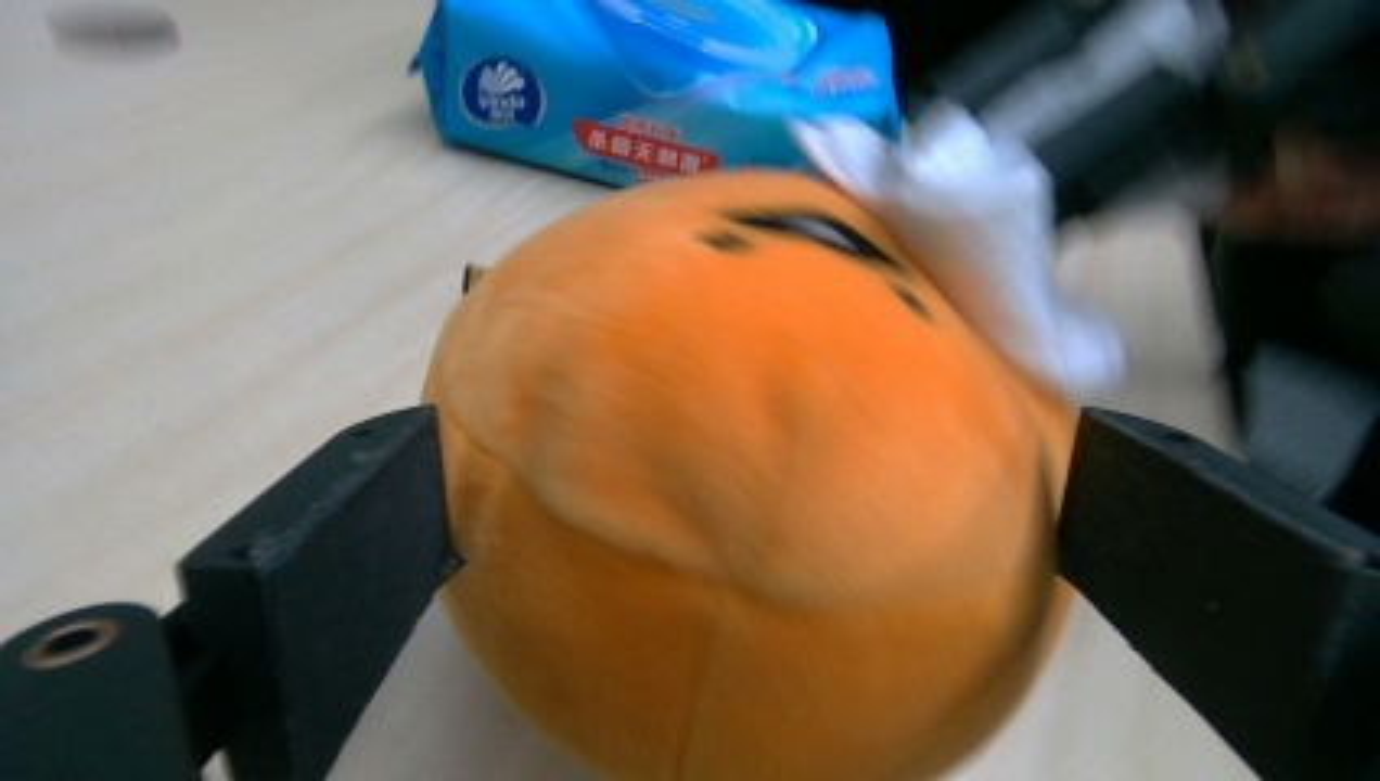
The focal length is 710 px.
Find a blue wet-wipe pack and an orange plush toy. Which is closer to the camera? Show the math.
Blue wet-wipe pack: pixel (620, 92), depth ~ 27.8 cm
Orange plush toy: pixel (759, 457), depth ~ 7.3 cm
Comparison: 7.3 < 27.8
Closer to the camera: orange plush toy
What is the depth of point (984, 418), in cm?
8.9
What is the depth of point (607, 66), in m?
0.274
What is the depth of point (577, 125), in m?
0.288
